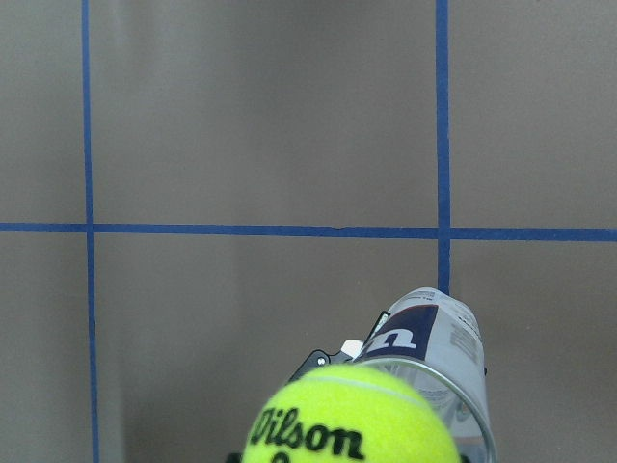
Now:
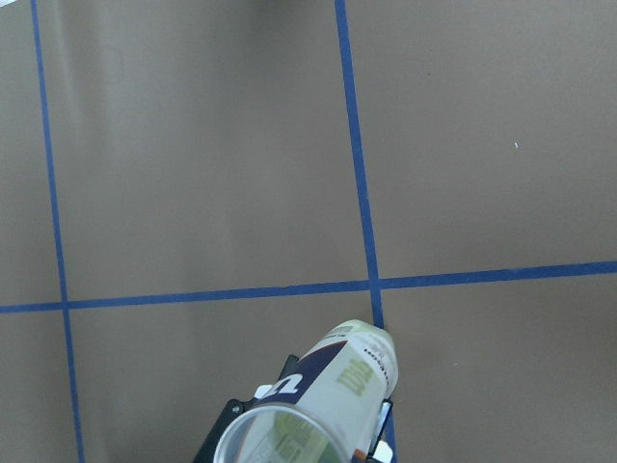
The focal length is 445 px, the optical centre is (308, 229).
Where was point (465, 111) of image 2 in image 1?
[578, 44]
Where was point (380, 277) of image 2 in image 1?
[452, 226]
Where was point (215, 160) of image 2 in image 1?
[276, 80]
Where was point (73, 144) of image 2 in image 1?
[115, 51]
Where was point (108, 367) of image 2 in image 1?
[132, 298]
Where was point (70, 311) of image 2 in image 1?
[96, 234]
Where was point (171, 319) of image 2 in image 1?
[207, 252]
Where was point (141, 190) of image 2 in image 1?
[187, 108]
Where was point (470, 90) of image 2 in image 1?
[589, 20]
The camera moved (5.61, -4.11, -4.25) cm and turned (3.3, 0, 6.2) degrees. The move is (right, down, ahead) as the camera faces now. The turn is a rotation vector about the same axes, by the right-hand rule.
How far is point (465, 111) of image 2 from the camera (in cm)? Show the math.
In image 1: (578, 44)
Lens distortion: small
Without the rotation = (578, 44) rotated by (-3.3, 0, -6.2) degrees = (552, 46)
Shift in x = 552 - 465 = 87 px
Pixels from centre = 552 - 308 = 244 px
Depth = (focal length × move right - pixels from centre × move ahead) / shift = (445 × 5.61 - 244 × (-4.25)) / 87 = (2496.45 - (-1037)) / 87 = 3533.45 / 87 = 40.6 cm
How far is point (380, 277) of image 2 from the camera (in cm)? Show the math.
In image 1: (452, 226)
Lens distortion: small
Without the rotation = (452, 226) rotated by (-3.3, 0, -6.2) degrees = (452, 236)
Shift in x = 452 - 380 = 72 px
Pixels from centre = 452 - 308 = 144 px
Depth = (focal length × move right - pixels from centre × move ahead) / shift = (445 × 5.61 - 144 × (-4.25)) / 72 = (2496.45 - (-612)) / 72 = 3108.45 / 72 = 43.2 cm
